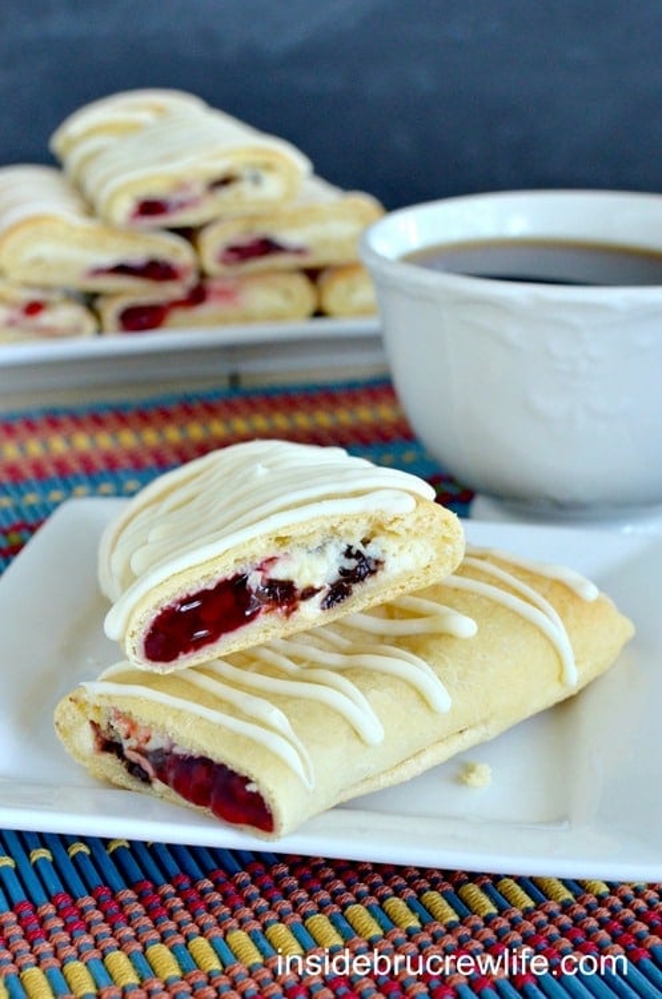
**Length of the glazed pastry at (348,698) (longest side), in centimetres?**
around 12.5 cm

